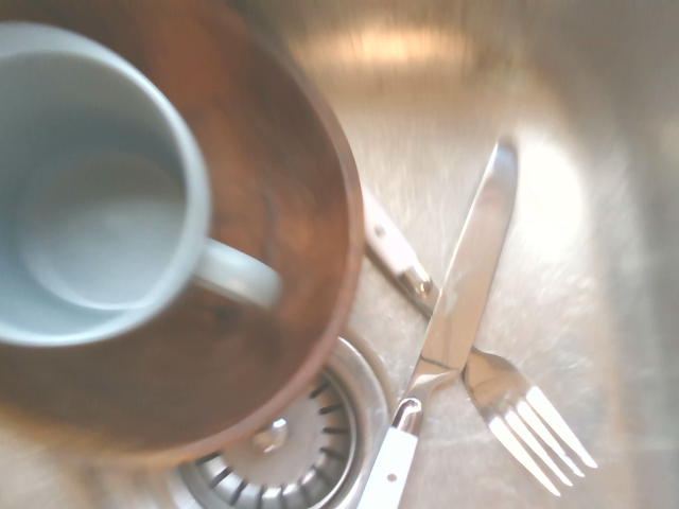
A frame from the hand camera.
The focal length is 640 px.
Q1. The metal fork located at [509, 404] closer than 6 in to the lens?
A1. no

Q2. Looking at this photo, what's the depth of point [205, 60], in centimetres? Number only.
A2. 25.8

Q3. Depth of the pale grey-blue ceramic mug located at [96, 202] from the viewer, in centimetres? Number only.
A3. 26.4

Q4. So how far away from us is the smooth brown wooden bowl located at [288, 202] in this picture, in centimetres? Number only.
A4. 27.4

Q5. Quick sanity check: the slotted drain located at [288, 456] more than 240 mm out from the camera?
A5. yes

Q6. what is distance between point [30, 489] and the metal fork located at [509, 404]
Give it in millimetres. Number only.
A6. 210

